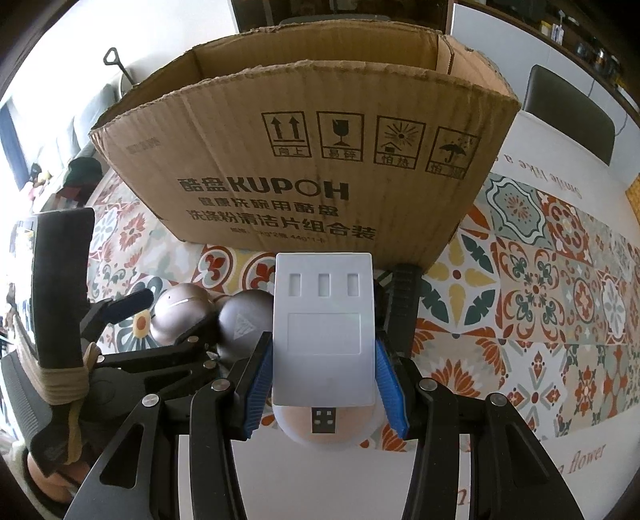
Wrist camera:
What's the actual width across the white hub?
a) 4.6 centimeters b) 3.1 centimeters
a) 4.6 centimeters
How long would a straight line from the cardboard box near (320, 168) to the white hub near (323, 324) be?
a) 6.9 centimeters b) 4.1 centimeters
a) 6.9 centimeters
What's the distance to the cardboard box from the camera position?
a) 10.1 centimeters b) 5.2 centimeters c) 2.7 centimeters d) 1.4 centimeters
a) 10.1 centimeters
